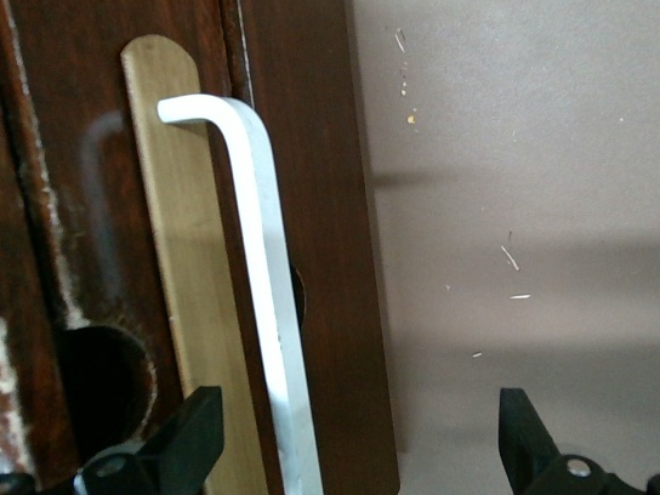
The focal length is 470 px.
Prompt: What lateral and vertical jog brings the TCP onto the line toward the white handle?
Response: Go 3.4 cm left and 9.1 cm up.

